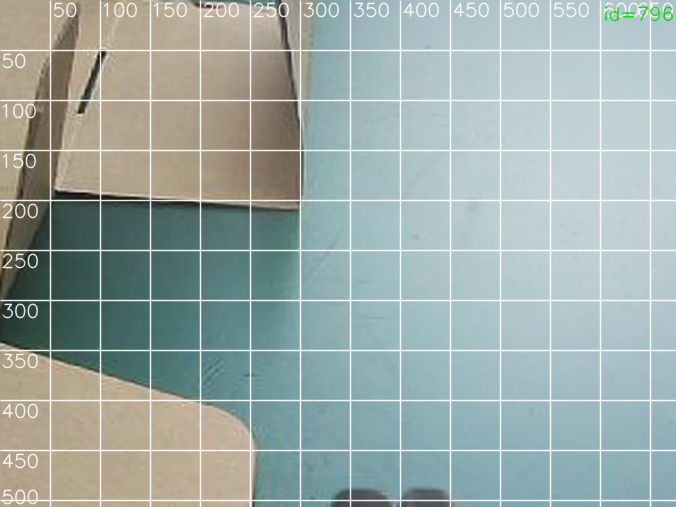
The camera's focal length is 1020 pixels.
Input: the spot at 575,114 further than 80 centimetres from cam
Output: no
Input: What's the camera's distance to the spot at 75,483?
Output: 32.5 centimetres
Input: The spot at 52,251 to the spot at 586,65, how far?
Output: 31.0 centimetres
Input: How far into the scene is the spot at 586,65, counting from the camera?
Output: 56.2 centimetres
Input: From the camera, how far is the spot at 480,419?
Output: 35.7 centimetres
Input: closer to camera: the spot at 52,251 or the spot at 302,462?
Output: the spot at 302,462
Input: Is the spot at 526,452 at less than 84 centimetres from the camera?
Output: yes
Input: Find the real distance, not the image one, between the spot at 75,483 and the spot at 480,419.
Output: 13.8 centimetres
